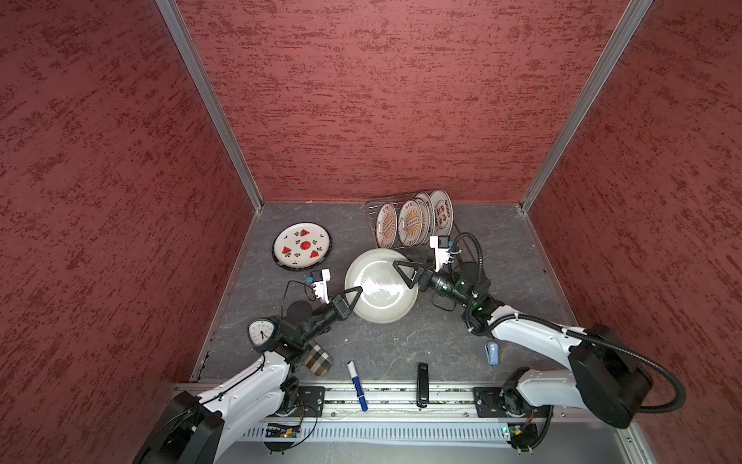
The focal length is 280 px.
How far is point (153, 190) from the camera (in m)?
0.696
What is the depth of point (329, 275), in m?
0.748
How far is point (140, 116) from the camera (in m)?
0.658
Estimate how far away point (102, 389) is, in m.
0.568
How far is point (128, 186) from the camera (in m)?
0.626
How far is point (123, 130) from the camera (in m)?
0.612
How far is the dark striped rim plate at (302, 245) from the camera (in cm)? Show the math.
Opposite edges: (271, 245), (333, 245)
Actual span ~ 23.7 cm
Span in the image = 333 - 271 = 62 px
Distance = focal length * actual span / span in the image = 280 * 23.7 / 62 = 107.0 cm
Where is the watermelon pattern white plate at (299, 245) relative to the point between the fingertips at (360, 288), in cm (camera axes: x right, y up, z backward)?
-25.7, 10.4, -29.1
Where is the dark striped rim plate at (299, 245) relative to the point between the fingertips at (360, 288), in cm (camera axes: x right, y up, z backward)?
-25.7, 10.4, -29.1
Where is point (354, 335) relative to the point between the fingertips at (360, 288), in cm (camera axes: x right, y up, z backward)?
-2.6, -16.5, -8.1
